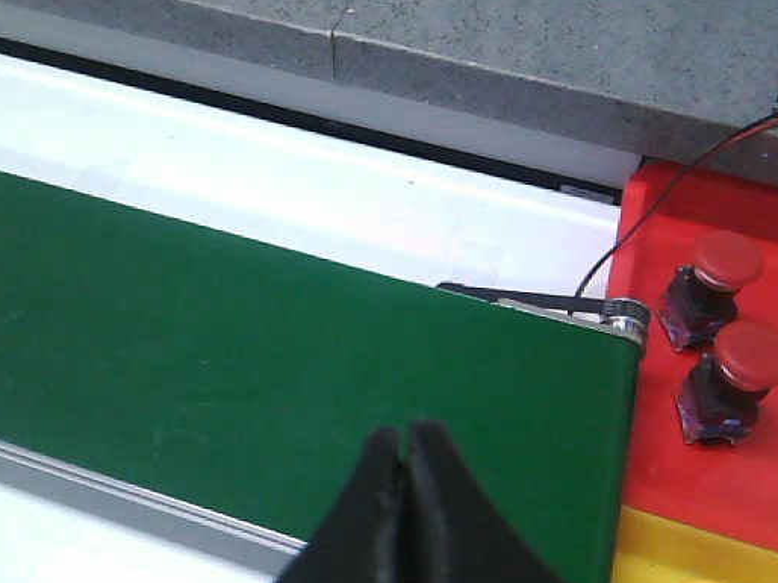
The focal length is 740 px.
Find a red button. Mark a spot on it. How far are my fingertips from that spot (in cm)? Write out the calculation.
Where the fingertips would meet: pixel (418, 485), depth ≈ 11.7 cm
Red button: pixel (756, 358), depth ≈ 36.8 cm
Forward = object depth - fingertip depth = 36.8 - 11.7 = 25.1 cm
Right of the fingertips ≈ 17.2 cm
Down from the fingertips ≈ 0.6 cm
Distance = sqrt(forward^2 + right^2 + down^2) = sqrt(25.1^2 + 17.2^2 + 0.6^2) = 30.4 cm
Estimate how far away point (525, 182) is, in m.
0.55
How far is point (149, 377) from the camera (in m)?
0.36
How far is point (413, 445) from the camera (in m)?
0.10
